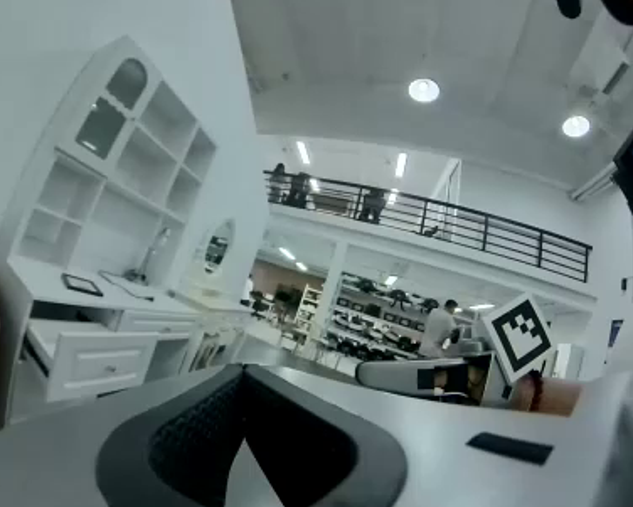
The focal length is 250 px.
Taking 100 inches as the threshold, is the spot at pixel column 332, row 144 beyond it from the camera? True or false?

true

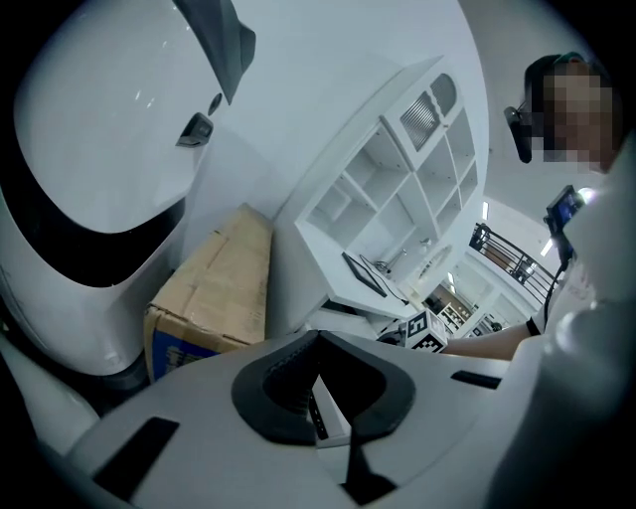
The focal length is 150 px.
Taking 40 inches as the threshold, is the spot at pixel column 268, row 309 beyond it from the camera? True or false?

false

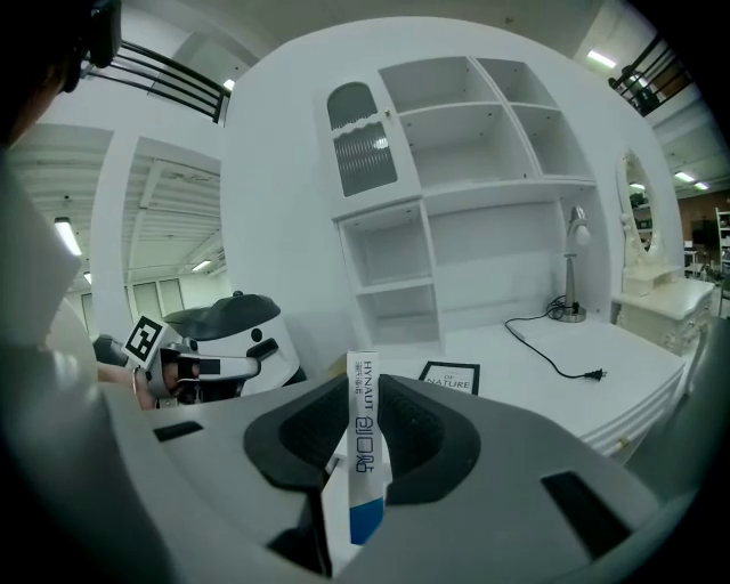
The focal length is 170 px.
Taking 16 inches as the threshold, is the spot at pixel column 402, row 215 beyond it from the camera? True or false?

true

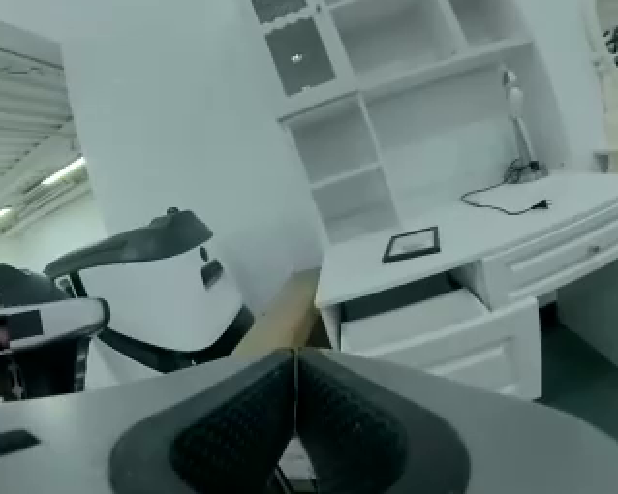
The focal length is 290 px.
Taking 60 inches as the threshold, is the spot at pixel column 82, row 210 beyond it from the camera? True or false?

true

